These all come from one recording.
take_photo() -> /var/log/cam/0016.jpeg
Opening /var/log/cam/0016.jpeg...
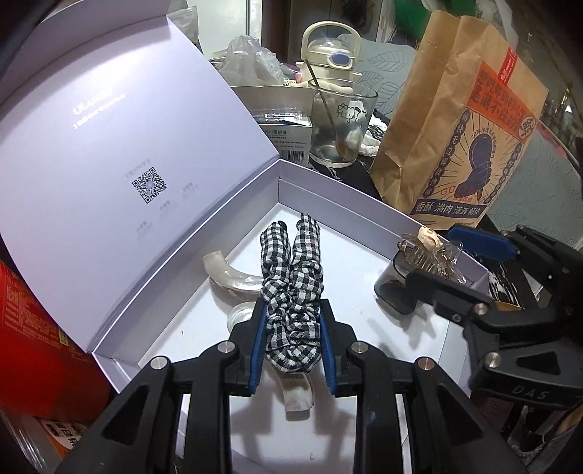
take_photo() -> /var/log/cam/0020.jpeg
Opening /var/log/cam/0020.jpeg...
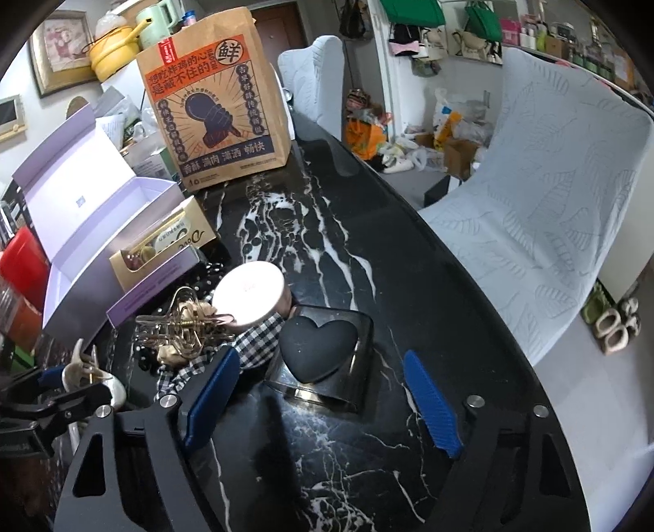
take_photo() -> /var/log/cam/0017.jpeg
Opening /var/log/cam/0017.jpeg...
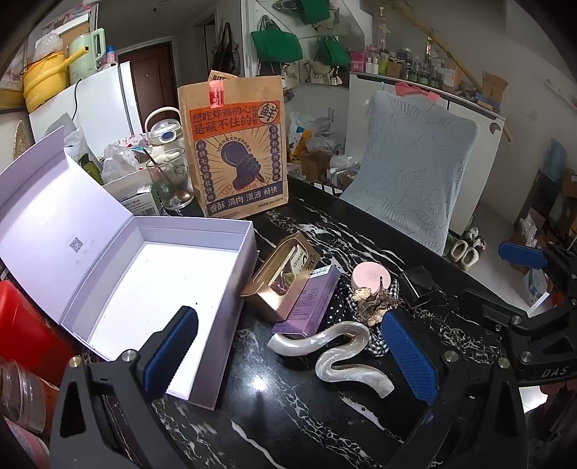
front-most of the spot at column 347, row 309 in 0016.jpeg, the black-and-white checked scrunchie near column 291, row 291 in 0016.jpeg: black-and-white checked scrunchie near column 291, row 291 in 0016.jpeg
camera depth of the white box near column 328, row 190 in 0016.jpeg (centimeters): 19
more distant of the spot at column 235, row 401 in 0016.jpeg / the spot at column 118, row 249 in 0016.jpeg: spot at column 235, row 401 in 0016.jpeg
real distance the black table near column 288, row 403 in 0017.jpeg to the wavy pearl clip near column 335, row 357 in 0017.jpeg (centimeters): 7
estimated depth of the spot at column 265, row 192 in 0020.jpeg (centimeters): 27
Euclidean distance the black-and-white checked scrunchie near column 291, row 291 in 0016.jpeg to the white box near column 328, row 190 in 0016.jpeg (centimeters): 11
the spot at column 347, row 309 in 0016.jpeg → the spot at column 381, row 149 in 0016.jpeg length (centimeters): 18
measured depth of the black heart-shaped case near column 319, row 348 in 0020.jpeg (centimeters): 11
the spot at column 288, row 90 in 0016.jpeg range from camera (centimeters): 20
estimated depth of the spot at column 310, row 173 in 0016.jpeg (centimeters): 19
